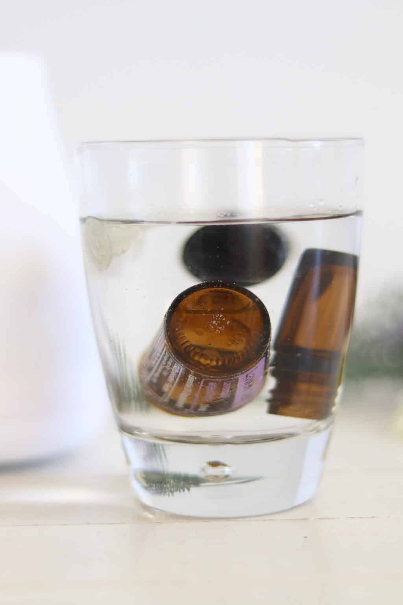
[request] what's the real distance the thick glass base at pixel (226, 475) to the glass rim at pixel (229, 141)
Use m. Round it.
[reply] The distance is about 0.10 m.
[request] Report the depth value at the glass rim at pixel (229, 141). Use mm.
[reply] About 298 mm.
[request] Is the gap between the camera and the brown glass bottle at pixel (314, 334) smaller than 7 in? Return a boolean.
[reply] false
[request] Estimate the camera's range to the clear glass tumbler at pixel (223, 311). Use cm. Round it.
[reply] It's about 31 cm away.
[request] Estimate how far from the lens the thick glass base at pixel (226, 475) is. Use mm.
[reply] The thick glass base at pixel (226, 475) sits about 316 mm away.
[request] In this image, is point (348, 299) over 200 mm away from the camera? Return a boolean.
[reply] true
